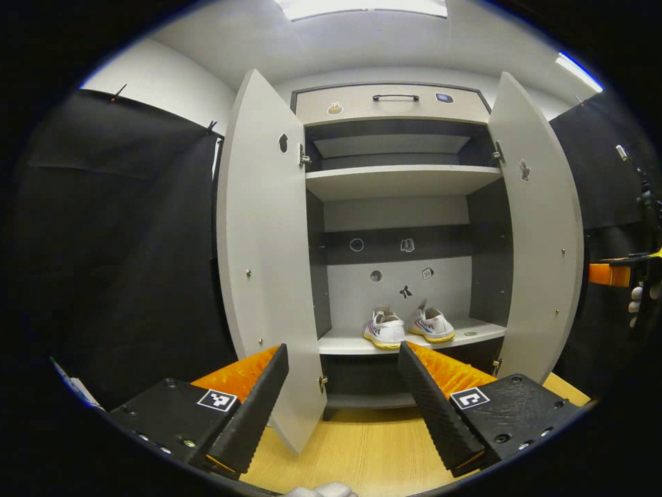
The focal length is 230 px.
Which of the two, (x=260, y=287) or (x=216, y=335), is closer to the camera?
(x=260, y=287)

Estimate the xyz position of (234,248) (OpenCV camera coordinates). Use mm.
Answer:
(-105, 0, 223)

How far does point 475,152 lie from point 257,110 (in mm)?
576

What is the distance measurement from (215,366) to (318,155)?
109.1cm

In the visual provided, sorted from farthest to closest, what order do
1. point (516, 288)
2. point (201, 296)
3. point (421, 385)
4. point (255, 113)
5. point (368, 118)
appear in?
point (201, 296) → point (368, 118) → point (516, 288) → point (255, 113) → point (421, 385)

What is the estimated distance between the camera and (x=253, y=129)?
10.00 inches

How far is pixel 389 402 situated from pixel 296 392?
292mm

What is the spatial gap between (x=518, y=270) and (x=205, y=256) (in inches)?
43.95

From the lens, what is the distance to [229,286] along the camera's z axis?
0.21 m

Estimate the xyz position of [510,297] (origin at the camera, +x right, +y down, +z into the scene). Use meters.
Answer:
(0.418, 0.131, 0.378)

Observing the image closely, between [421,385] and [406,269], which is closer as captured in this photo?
[421,385]

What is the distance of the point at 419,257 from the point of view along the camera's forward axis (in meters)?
0.66

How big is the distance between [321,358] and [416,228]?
521 millimetres

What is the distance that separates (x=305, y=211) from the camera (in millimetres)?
483

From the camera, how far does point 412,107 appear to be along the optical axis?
0.40 metres

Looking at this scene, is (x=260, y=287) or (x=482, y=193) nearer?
(x=260, y=287)

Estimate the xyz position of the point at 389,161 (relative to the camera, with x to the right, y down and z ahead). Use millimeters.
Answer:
(190, -333, 666)

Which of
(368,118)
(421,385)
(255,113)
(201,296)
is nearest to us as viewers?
(421,385)

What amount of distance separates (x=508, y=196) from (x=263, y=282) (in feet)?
1.74

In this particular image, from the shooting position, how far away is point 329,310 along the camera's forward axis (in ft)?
2.31

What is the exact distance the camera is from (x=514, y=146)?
0.989 ft

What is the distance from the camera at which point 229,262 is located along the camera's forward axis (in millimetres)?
212

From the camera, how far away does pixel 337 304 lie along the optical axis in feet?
2.30
